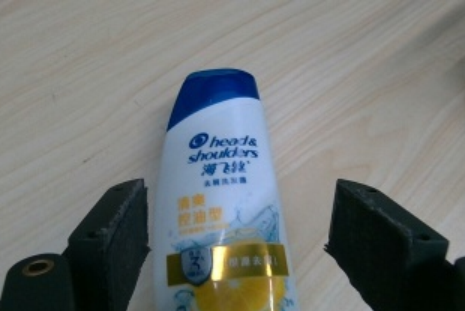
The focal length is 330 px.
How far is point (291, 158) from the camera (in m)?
0.194
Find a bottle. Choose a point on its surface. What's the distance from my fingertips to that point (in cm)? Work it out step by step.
Where the fingertips would meet: pixel (239, 202), depth ≈ 11.4 cm
Bottle: pixel (224, 226), depth ≈ 13.7 cm
Forward = object depth - fingertip depth = 13.7 - 11.4 = 2.3 cm
Right of the fingertips ≈ -0.4 cm
Down from the fingertips ≈ 1.2 cm
Straight-line distance = √(forward² + right² + down²) = √(2.3² + (-0.4)² + 1.2²) = 2.6 cm
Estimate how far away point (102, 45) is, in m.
0.225
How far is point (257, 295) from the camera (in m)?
0.125
